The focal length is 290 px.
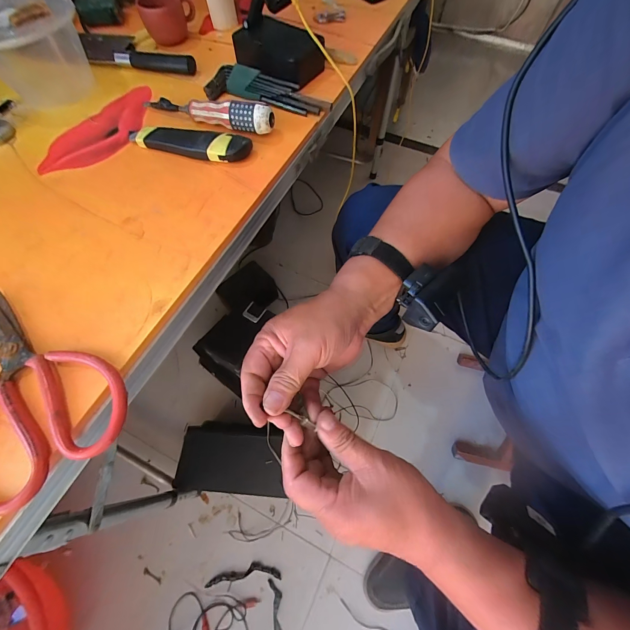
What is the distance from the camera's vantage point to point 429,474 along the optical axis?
2.242 ft

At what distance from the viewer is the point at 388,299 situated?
0.278 meters

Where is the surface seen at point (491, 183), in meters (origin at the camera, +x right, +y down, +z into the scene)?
(0.162, -0.121, 0.263)

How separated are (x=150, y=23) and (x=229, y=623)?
1070 mm

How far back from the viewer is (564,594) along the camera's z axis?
190mm

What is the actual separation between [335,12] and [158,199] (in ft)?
1.512

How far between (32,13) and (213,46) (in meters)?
0.229

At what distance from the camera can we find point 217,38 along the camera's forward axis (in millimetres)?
477

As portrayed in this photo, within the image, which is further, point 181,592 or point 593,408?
point 181,592

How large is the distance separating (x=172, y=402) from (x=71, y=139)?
1.969 ft

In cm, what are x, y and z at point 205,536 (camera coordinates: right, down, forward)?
(-23.5, 47.8, 61.7)

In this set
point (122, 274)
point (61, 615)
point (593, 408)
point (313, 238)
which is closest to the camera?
point (593, 408)

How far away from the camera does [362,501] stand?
0.206 meters

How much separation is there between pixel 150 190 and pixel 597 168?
39.7 centimetres

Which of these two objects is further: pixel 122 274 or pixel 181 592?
pixel 181 592

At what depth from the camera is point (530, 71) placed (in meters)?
0.207

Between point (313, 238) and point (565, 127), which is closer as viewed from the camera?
point (565, 127)

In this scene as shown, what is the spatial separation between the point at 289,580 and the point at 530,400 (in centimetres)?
62.2

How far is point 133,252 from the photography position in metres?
0.297

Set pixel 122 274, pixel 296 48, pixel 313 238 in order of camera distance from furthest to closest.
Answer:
pixel 313 238 → pixel 296 48 → pixel 122 274

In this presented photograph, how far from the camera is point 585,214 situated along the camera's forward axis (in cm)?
18.0

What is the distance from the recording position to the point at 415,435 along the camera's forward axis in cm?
72.2

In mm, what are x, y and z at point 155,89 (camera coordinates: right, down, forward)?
(-236, -332, 422)
